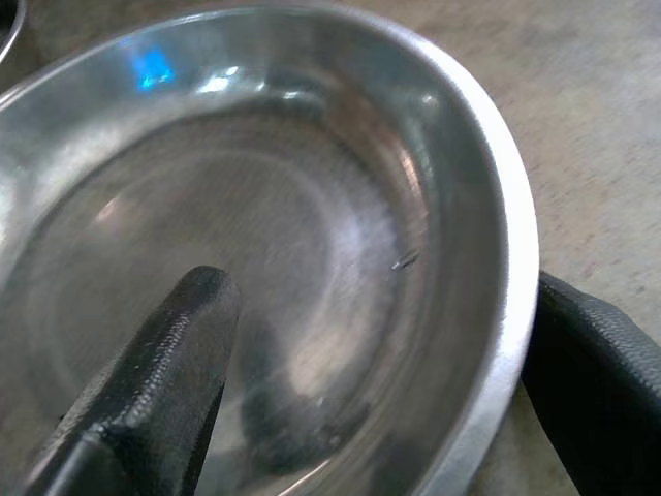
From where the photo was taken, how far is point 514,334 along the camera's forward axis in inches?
2.89

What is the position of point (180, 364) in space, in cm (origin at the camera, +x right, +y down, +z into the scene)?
(-2.3, 1.8, 6.3)

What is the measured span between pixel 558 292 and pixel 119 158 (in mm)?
155

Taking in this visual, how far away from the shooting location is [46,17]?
240mm

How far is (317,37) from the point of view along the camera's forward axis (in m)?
0.138

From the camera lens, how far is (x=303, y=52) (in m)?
0.143

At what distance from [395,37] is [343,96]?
0.99 inches

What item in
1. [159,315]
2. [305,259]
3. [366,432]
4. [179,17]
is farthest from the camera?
[179,17]

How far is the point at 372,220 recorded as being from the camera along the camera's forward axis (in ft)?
0.418

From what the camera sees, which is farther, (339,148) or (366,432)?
(339,148)

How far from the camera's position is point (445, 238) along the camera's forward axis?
4.34 inches

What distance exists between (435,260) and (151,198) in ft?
0.338

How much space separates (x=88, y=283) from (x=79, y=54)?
85 millimetres

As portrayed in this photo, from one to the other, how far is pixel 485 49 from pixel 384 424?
13.7 centimetres

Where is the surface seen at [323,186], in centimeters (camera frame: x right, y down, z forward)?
(-0.3, -1.9, 13.8)

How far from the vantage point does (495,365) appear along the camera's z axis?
0.234ft

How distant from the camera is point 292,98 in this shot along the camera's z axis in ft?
0.494

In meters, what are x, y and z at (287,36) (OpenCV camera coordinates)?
(-0.015, -0.070, 0.143)

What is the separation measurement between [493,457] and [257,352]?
0.204ft

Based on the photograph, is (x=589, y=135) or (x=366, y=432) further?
(x=589, y=135)

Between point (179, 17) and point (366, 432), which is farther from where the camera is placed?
point (179, 17)

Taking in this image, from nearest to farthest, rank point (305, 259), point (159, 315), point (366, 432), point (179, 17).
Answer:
point (159, 315), point (366, 432), point (305, 259), point (179, 17)

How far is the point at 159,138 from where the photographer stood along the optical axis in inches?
6.39
